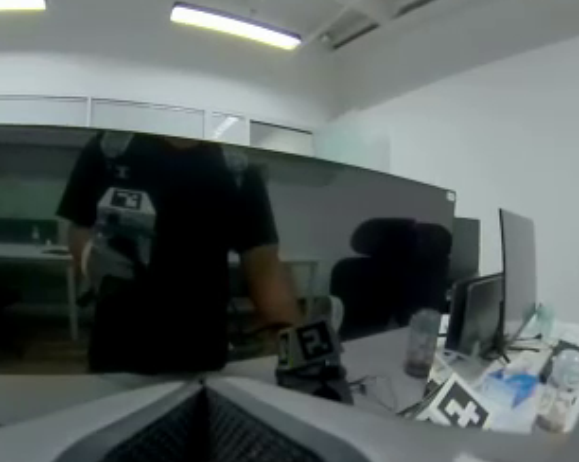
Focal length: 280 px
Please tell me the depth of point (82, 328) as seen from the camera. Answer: Roughly 18 centimeters from the viewpoint.
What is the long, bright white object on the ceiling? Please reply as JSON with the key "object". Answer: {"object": "ceiling light"}
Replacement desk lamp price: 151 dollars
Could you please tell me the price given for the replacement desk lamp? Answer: The price given for the replacement desk lamp is 151 dollars.
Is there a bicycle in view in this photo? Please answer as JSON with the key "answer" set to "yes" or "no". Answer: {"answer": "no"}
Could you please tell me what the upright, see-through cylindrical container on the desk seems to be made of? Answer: It seems to be made of clear plastic or glass.
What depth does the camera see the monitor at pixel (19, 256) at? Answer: Depth: 15 centimeters.
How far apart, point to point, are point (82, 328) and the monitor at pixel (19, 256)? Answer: Straight line: 8 centimeters.
